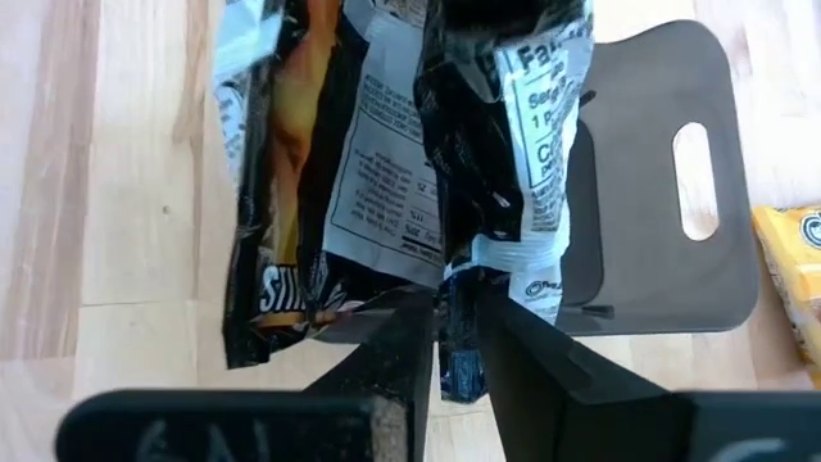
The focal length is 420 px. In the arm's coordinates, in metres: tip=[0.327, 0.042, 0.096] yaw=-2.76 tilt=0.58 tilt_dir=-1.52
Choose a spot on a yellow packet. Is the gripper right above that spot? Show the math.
Yellow packet: at (788, 226)
Where the gripper would land: (452, 303)
Offset right in the image ≈ 0.254 m
Offset up in the image ≈ 0.051 m
Image right, in the arm's axes = (cos(yaw), sin(yaw)) = (cos(-2.76), sin(-2.76)) = (-0.928, -0.372)
Image up, in the arm's axes = (-sin(yaw), cos(yaw)) = (0.372, -0.928)
Move = offset right × image right + offset up × image up = 0.254 × (-0.928, -0.372) + 0.051 × (0.372, -0.928) = (-0.217, -0.142) m
Target = tip + move = (0.327, 0.042) + (-0.217, -0.142) = (0.110, -0.100) m
Length of the move = √((-0.217)² + (-0.142)²) = 0.259 m
Lined up (within 0.02 m)? 0.259 ≥ 0.02, so no
